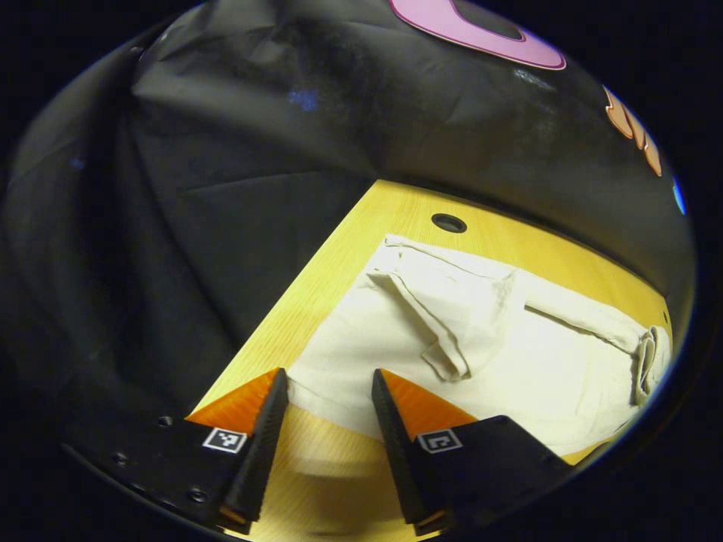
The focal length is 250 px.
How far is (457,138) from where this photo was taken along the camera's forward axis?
11.42 inches

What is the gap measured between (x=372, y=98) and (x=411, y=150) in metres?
0.12

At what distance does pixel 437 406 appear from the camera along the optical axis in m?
0.08

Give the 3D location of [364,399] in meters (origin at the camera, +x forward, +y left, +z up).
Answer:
(0.122, -0.004, -0.085)

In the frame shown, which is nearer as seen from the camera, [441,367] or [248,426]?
[248,426]

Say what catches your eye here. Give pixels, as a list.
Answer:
- trousers (498,354)

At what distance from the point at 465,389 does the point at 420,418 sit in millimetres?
66

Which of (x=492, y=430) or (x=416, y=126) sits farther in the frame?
(x=416, y=126)

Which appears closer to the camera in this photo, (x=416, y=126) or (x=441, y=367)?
(x=441, y=367)

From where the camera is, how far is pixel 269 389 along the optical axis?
0.304 ft

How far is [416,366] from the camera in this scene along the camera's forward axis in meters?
0.14

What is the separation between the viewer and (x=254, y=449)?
0.05 meters

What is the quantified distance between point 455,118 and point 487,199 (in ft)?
0.53

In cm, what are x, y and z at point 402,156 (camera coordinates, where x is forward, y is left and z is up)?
(35.2, -7.2, 21.1)

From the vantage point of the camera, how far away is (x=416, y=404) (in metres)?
0.09

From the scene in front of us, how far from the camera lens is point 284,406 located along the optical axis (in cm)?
10.6

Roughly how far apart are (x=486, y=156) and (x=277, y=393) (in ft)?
1.33

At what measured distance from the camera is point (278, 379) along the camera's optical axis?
10.5cm
